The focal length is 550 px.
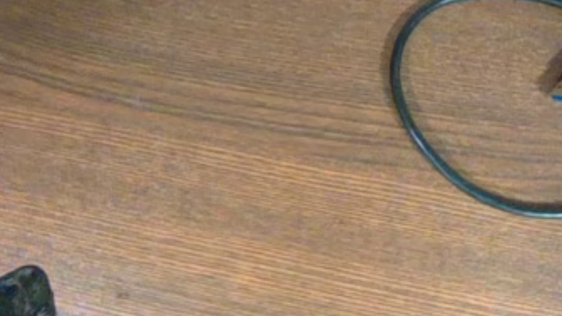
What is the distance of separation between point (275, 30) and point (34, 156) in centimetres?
14.9

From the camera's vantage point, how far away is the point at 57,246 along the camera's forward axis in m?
0.300

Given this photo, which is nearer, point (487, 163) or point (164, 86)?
point (487, 163)

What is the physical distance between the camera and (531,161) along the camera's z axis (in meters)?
0.281

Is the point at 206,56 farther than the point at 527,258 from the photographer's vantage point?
Yes

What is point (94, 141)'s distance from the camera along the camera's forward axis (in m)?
0.307

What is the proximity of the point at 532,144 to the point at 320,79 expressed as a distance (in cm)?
12.0

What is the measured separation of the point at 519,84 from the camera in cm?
28.7

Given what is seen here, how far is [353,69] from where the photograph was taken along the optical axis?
0.976 ft

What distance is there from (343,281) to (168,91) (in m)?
0.140

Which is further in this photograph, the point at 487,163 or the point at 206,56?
the point at 206,56

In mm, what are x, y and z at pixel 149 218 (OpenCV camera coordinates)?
(-68, 31, 298)

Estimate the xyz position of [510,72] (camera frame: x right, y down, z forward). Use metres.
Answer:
(0.128, -0.047, 0.288)

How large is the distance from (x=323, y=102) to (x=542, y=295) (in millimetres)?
150

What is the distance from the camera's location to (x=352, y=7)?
0.303 meters

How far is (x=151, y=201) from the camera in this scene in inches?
11.76

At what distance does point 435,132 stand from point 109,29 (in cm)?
19.3

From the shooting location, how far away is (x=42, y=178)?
30.6 centimetres

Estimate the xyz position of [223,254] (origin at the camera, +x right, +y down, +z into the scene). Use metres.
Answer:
(-0.029, 0.050, 0.291)

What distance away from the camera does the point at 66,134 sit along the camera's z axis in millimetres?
309

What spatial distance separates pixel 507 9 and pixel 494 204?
0.111m
